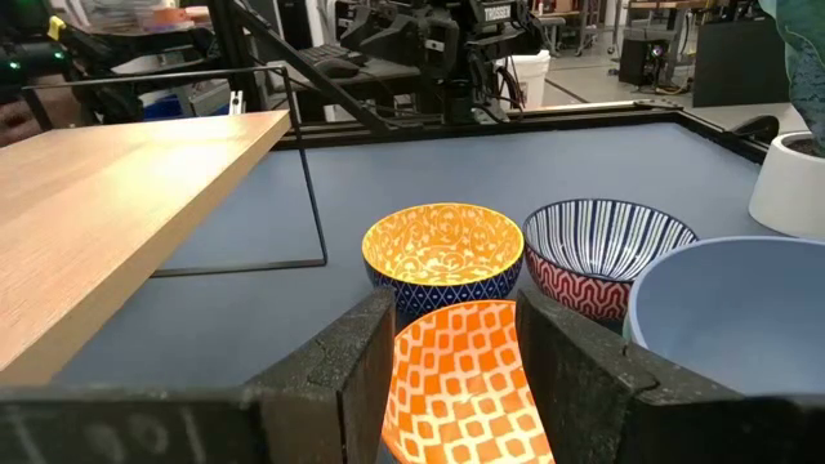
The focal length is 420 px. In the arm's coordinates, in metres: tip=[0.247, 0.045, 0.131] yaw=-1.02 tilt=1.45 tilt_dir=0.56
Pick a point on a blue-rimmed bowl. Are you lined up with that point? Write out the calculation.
Blue-rimmed bowl: at (442, 250)
Going straight down, the gripper lands: below the image
Offset right in the image ~ 0.004 m
Offset up in the image ~ 0.231 m
Image right, in the arm's axes = (cos(yaw), sin(yaw)) = (cos(-1.02), sin(-1.02)) = (0.523, -0.852)
Image up, in the arm's axes = (-sin(yaw), cos(yaw)) = (0.852, 0.523)
Move = offset right * image right + offset up * image up = 0.004 * (0.523, -0.852) + 0.231 * (0.852, 0.523) = (0.199, 0.117) m
Goal = tip + move = (0.247, 0.045) + (0.199, 0.117) = (0.446, 0.162) m
Distance to move = sqrt(0.199**2 + 0.117**2) = 0.231 m
Lined up (within 0.02 m)? 0.231 >= 0.02, so no
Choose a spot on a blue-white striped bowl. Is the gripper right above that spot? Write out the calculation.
Blue-white striped bowl: at (594, 239)
Going straight down, the gripper lands: below the image
Offset right in the image ~ 0.136 m
Offset up in the image ~ 0.227 m
Image right, in the arm's axes = (cos(yaw), sin(yaw)) = (cos(-1.02), sin(-1.02)) = (0.523, -0.852)
Image up, in the arm's axes = (-sin(yaw), cos(yaw)) = (0.852, 0.523)
Move = offset right * image right + offset up * image up = 0.136 * (0.523, -0.852) + 0.227 * (0.852, 0.523) = (0.265, 0.003) m
Goal = tip + move = (0.247, 0.045) + (0.265, 0.003) = (0.512, 0.048) m
Distance to move = sqrt(0.265**2 + 0.003**2) = 0.265 m
Lined up (within 0.02 m)? 0.265 >= 0.02, so no
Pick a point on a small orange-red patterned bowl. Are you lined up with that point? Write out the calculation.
Small orange-red patterned bowl: at (485, 397)
Going straight down, the gripper lands: below the image
Offset right in the image ~ 0.021 m
Offset up in the image ~ 0.082 m
Image right, in the arm's axes = (cos(yaw), sin(yaw)) = (cos(-1.02), sin(-1.02)) = (0.523, -0.852)
Image up, in the arm's axes = (-sin(yaw), cos(yaw)) = (0.852, 0.523)
Move = offset right * image right + offset up * image up = 0.021 * (0.523, -0.852) + 0.082 * (0.852, 0.523) = (0.081, 0.025) m
Goal = tip + move = (0.247, 0.045) + (0.081, 0.025) = (0.328, 0.070) m
Distance to move = sqrt(0.081**2 + 0.025**2) = 0.085 m
Lined up (within 0.02 m)? 0.085 >= 0.02, so no
